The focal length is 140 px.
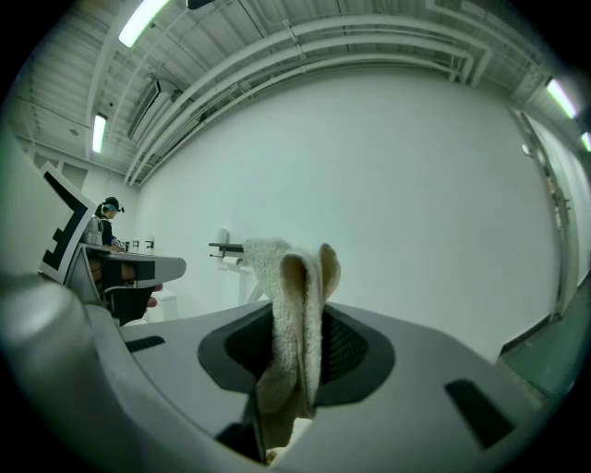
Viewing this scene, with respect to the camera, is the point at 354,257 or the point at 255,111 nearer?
the point at 354,257

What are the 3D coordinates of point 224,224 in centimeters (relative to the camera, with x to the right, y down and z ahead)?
(-50.9, -6.4, 90.7)

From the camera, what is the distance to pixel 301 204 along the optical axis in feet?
2.399

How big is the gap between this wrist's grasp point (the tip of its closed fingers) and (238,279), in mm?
752

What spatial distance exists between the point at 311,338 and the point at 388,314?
668 mm

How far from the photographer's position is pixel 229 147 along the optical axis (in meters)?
1.041

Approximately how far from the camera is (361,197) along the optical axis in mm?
632

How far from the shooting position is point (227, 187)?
956mm

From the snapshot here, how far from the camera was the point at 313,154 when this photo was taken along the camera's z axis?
0.751 m

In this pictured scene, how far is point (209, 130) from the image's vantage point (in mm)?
1264

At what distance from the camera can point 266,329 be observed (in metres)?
0.077

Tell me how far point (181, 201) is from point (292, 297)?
67.19 inches

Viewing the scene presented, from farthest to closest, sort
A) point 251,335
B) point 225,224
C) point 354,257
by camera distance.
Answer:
point 225,224, point 354,257, point 251,335

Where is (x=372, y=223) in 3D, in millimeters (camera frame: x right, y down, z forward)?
(346, -51, 599)

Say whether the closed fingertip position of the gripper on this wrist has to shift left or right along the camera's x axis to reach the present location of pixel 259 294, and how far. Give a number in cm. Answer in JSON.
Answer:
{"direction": "left", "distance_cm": 14.8}

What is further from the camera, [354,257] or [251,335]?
[354,257]

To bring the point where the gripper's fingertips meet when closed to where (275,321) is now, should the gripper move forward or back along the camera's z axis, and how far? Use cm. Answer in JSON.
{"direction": "back", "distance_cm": 2.5}

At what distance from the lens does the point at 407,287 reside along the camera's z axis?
50.6 centimetres

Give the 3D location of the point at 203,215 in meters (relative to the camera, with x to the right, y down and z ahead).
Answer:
(-0.773, -0.152, 1.015)

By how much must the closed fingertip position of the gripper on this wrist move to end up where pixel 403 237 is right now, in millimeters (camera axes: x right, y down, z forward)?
(482, -36, 437)

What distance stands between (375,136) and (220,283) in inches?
52.86

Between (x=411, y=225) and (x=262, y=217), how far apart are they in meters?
0.777

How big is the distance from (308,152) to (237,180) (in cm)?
53.5

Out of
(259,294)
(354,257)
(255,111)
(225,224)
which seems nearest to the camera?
(259,294)

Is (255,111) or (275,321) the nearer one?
(275,321)

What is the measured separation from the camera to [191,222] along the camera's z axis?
1.074m

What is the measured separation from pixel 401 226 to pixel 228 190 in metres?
1.098
